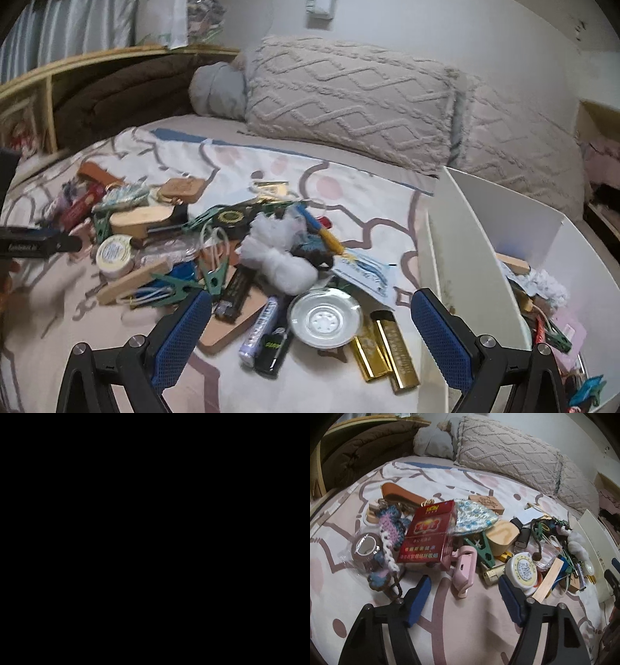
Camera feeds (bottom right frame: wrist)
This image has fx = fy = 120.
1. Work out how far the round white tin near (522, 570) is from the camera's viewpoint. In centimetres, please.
The camera is separated from the round white tin near (522, 570) by 14.1 centimetres.
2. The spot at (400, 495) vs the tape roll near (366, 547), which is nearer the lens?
Looking at the spot at (400, 495) and the tape roll near (366, 547), what sits nearer the lens is the tape roll near (366, 547).
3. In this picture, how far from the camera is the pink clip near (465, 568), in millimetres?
In this image, the depth of the pink clip near (465, 568) is roughly 119 millimetres.
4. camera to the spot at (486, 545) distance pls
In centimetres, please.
The distance between the lens and the spot at (486, 545) is 15.1 centimetres.
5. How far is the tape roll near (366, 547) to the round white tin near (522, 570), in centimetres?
The segment joining the tape roll near (366, 547) and the round white tin near (522, 570) has a length of 19.7 centimetres.
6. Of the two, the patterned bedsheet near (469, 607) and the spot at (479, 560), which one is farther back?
Comparing the spot at (479, 560) and the patterned bedsheet near (469, 607), the more distant object is the spot at (479, 560).
